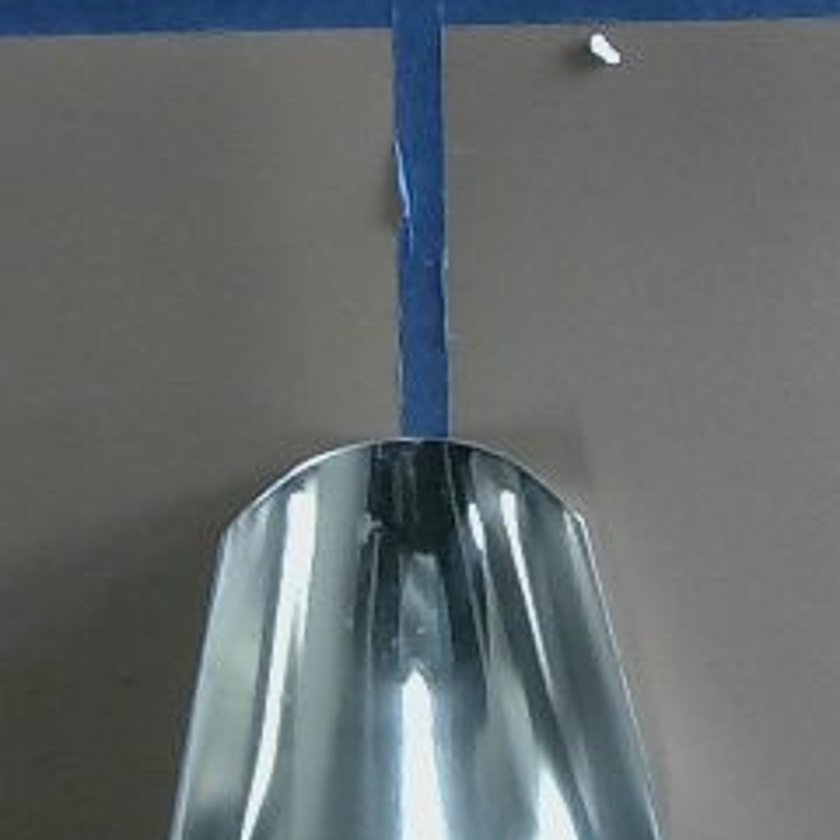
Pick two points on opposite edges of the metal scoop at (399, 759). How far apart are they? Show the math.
True size ≈ 8.8 cm
Endpoints: (183, 759), (645, 759)
Apparent size = 645 - 183 = 462 px
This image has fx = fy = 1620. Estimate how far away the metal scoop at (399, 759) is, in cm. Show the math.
Distance = focal length × true size / apparent size = 1620 × 8.8 / 462 = 30.9 cm
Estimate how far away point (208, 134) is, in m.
0.329
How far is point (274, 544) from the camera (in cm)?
31.4
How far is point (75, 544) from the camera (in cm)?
32.9
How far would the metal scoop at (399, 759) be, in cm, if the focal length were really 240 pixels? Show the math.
Distance = focal length × true size / apparent size = 240 × 8.8 / 462 = 4.6 cm
